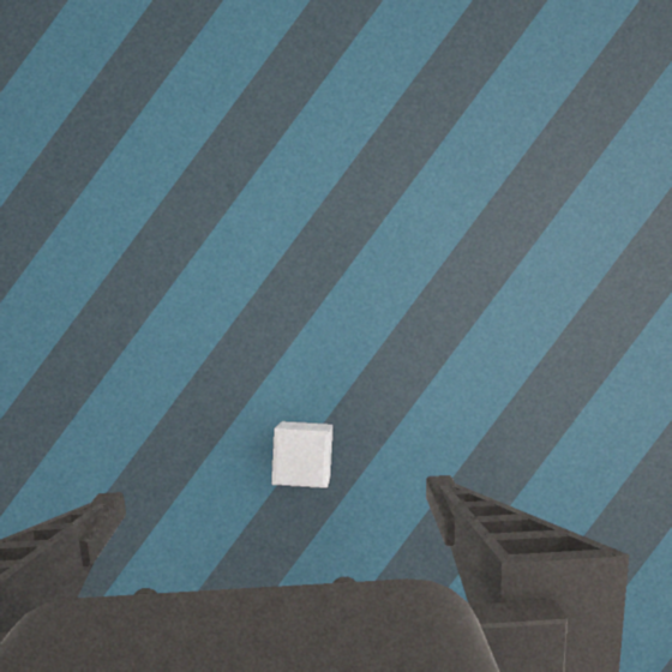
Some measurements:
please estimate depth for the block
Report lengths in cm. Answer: 18.2
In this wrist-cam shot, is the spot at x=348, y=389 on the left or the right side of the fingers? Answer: right
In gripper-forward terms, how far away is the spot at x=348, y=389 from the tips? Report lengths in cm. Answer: 5.3
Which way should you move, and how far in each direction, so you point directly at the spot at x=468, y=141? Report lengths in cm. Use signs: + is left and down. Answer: -7.2, -11.0
